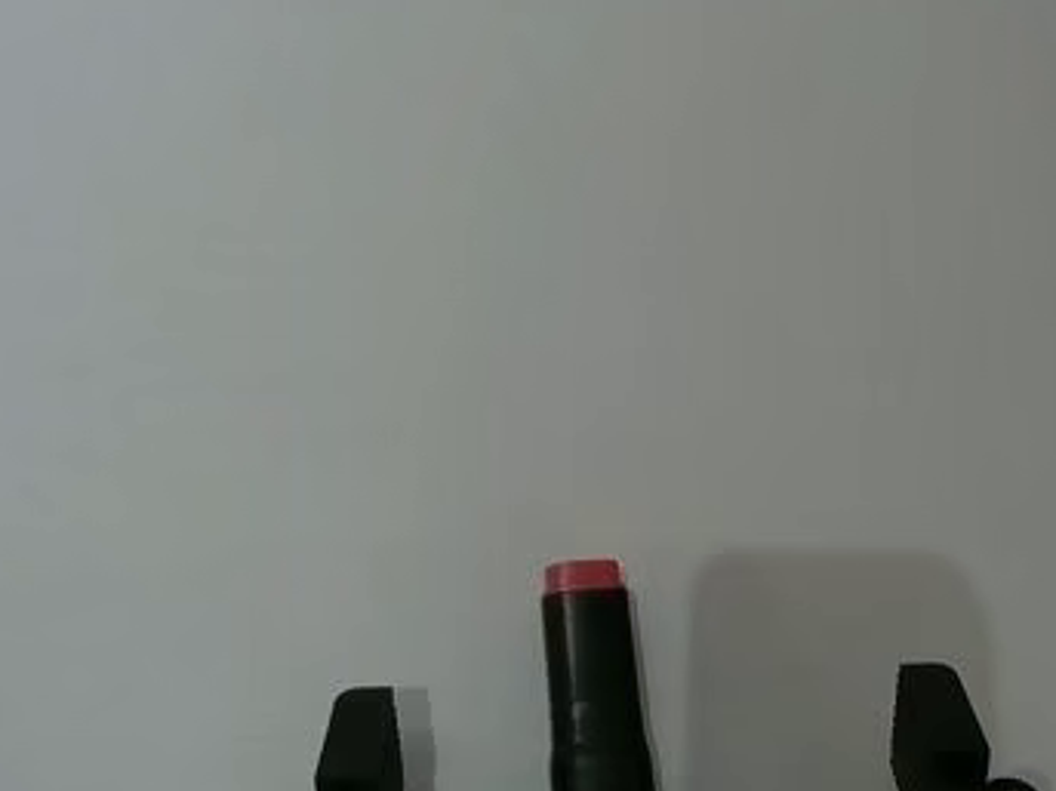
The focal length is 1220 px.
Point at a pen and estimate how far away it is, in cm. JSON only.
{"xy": [589, 770], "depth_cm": 18.1}
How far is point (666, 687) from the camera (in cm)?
20.7
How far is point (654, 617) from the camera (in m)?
0.21
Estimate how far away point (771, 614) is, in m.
0.21
